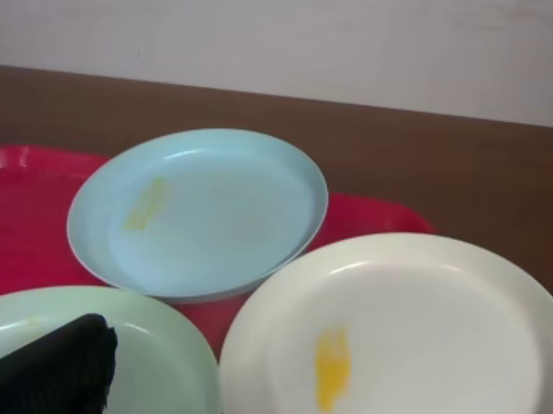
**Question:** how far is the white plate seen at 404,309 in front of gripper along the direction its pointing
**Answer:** Approx. 17 centimetres.

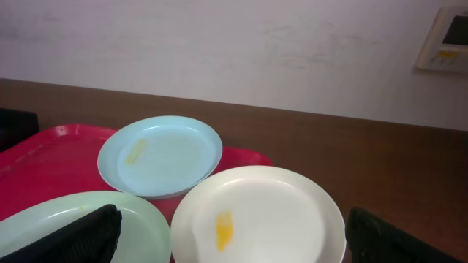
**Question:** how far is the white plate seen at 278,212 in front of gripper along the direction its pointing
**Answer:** Approx. 15 centimetres.

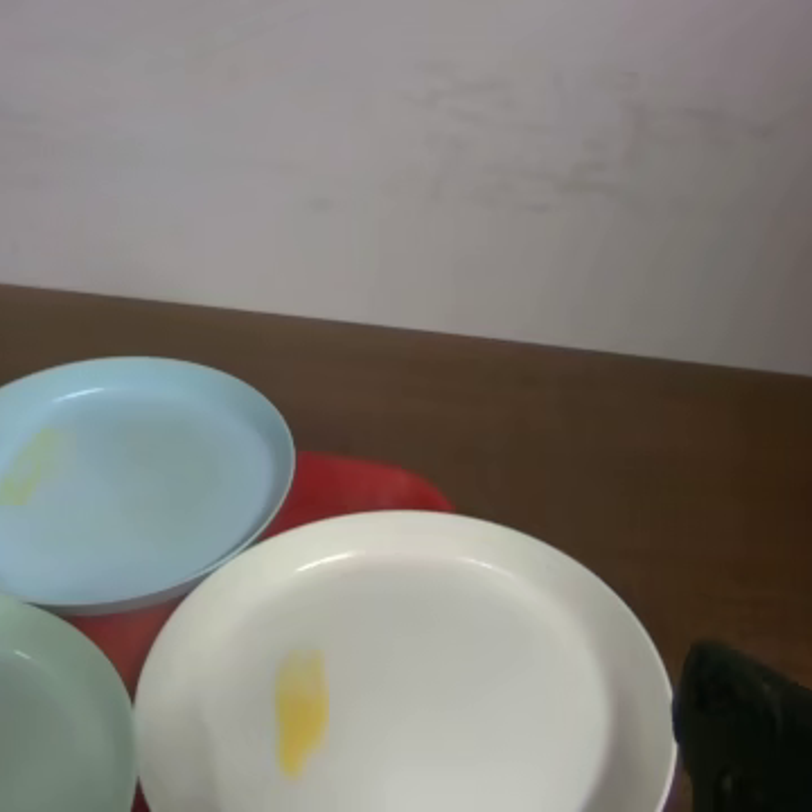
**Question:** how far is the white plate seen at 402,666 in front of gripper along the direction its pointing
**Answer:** Approx. 15 centimetres.

